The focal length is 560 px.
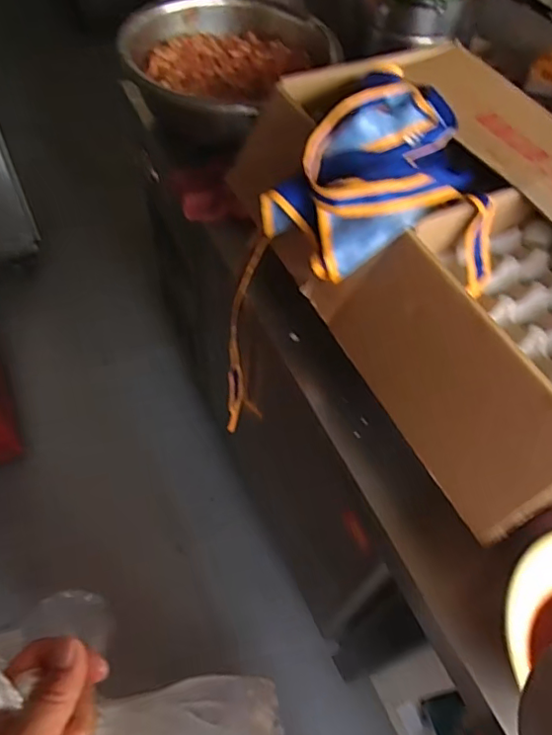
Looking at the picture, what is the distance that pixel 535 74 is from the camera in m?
1.024

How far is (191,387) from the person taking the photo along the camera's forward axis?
139.3 centimetres

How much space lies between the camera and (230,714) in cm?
48.0

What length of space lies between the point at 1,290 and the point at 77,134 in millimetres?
1054

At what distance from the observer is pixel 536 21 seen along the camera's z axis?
1.006m

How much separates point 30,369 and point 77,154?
1.141 meters

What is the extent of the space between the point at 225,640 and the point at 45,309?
1.171 meters

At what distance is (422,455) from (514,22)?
3.055 ft

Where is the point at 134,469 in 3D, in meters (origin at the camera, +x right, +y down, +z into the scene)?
(-0.496, 0.359, 1.965)

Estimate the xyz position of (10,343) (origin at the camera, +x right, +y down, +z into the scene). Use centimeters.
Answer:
(-81.9, -7.5, 172.2)

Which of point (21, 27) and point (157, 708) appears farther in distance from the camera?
point (21, 27)

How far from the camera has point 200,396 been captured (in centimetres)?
138.5

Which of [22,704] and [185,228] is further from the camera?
[185,228]

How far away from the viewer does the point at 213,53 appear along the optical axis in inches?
38.76

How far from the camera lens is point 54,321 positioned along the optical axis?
1.848 m

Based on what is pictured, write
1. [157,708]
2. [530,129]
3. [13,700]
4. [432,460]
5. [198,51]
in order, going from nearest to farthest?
[13,700]
[157,708]
[432,460]
[530,129]
[198,51]

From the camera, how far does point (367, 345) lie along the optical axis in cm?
62.1

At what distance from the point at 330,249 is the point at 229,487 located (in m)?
0.864

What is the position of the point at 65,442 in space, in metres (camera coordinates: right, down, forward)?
(-0.686, 0.243, 1.824)

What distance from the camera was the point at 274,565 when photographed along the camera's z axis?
128.0cm

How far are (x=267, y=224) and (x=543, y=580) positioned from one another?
49.1 cm

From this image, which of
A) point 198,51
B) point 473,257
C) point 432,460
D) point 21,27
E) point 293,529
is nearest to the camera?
point 432,460
